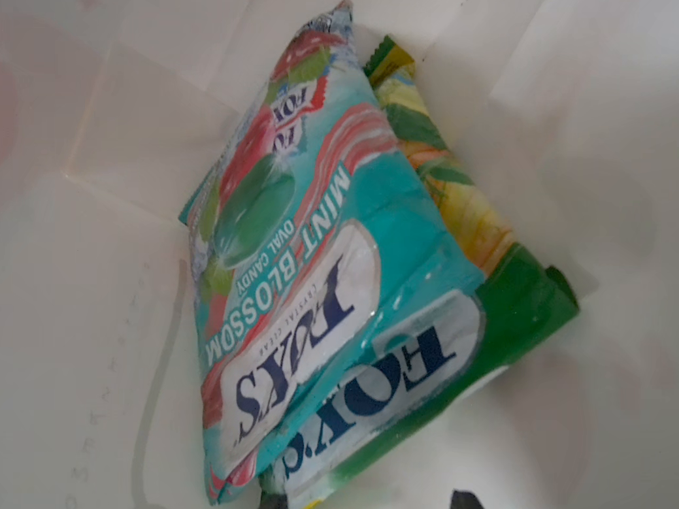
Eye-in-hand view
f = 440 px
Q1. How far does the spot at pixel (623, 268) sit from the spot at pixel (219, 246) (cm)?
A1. About 15.5cm.

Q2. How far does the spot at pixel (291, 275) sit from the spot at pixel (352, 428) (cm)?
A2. About 5.3cm.

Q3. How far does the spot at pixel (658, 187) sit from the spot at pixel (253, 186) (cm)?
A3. About 14.2cm.

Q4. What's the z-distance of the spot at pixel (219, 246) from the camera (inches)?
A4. About 7.7in.

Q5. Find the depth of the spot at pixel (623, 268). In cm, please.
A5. About 13.4cm.

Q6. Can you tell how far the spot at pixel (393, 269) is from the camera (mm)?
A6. About 125mm.

